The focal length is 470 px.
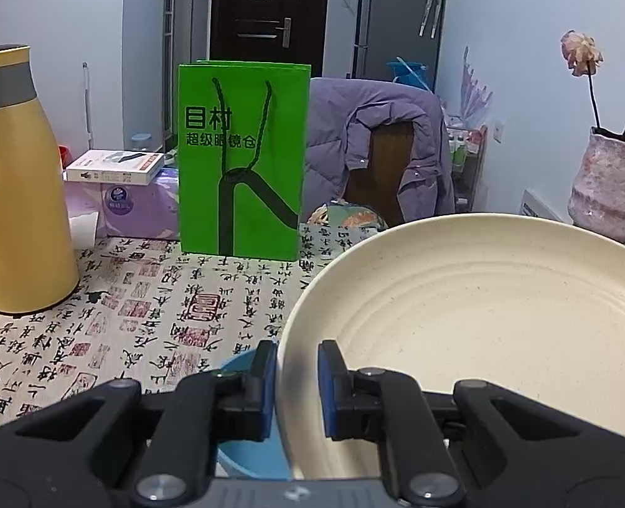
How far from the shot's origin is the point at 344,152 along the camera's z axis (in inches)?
51.22

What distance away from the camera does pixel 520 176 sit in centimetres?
172.5

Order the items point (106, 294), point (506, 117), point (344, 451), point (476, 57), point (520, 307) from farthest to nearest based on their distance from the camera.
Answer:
1. point (476, 57)
2. point (506, 117)
3. point (106, 294)
4. point (520, 307)
5. point (344, 451)

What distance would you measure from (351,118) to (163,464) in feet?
4.26

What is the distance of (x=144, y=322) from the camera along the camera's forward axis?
52.4 cm

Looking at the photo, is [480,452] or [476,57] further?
[476,57]

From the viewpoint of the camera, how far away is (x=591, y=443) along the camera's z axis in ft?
0.21

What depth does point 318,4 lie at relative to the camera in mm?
4412

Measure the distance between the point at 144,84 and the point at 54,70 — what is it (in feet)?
2.28

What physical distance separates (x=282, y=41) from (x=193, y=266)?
4577mm

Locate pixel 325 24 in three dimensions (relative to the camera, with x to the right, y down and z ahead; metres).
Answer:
(0.147, -2.423, 4.510)

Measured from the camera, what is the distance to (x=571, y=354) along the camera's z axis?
7.32 inches

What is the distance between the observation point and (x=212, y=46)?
460.3 centimetres

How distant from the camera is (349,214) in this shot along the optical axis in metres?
1.16

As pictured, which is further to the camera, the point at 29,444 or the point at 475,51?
the point at 475,51

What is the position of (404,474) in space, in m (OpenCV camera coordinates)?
(0.014, 0.033, 0.063)

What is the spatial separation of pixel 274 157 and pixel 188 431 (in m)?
0.57

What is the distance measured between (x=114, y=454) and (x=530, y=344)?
18.1cm

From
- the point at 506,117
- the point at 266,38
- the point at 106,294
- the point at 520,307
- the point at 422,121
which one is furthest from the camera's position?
the point at 266,38

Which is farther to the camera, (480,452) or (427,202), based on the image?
(427,202)

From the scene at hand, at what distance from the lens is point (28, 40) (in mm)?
2391

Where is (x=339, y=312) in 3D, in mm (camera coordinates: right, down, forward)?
(11, 24, 186)

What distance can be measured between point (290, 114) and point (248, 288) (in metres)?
0.24
